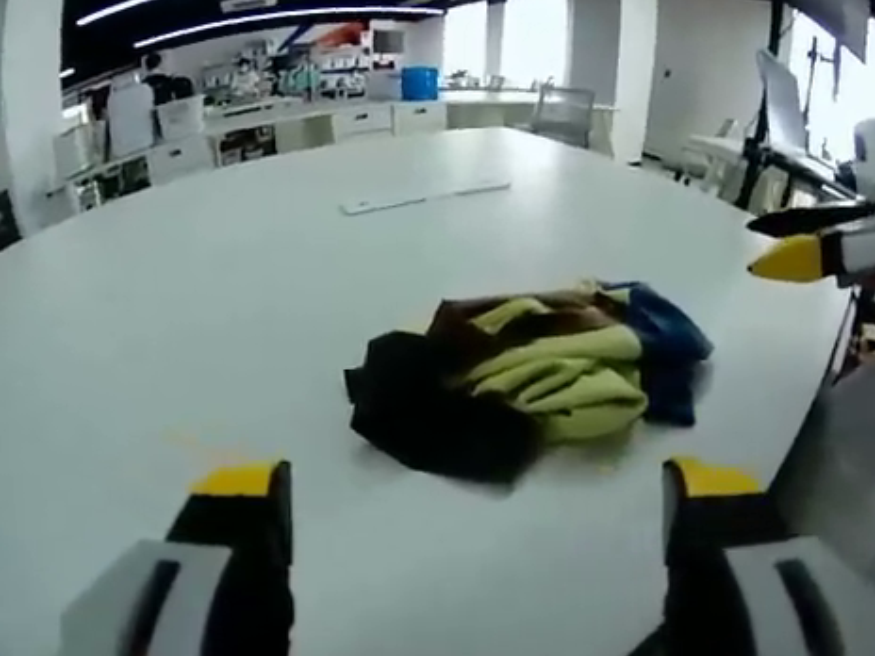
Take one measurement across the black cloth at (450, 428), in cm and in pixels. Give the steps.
Physical size ≈ 11.7 cm
Edge pixels: (363, 358), (515, 480)
Size in the image = √((515 − 363)² + (480 − 358)²) = 195 px
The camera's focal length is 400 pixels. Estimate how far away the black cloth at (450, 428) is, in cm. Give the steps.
Distance from the camera = focal length × physical size / size in the image = 400 × 11.7 / 195 = 24.0 cm
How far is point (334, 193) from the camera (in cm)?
65.0
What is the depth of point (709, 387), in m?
0.277
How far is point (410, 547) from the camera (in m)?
0.176
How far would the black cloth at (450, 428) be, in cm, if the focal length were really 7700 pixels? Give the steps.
Distance from the camera = focal length × physical size / size in the image = 7700 × 11.7 / 195 = 462.0 cm
